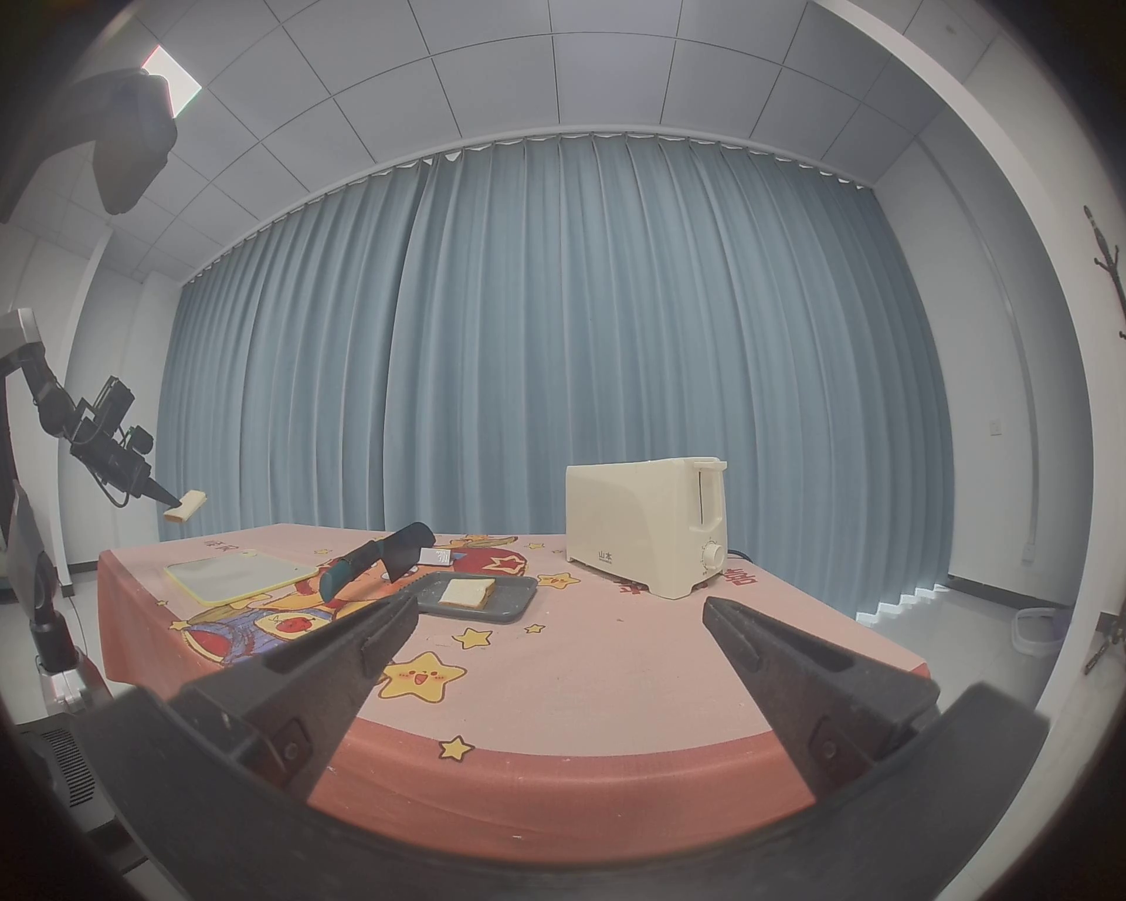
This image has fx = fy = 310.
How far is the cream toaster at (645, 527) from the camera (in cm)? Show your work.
Actual span ≈ 14.9 cm
Edge pixels: (645, 461), (646, 585)
Span in the image = √((646 − 645)² + (585 − 461)²) = 124 px
Distance from the camera = focal length × actual span / span in the image = 310 × 14.9 / 124 = 37.2 cm
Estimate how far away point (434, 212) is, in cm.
133.0
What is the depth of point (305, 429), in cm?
132.4
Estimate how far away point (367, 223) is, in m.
1.37
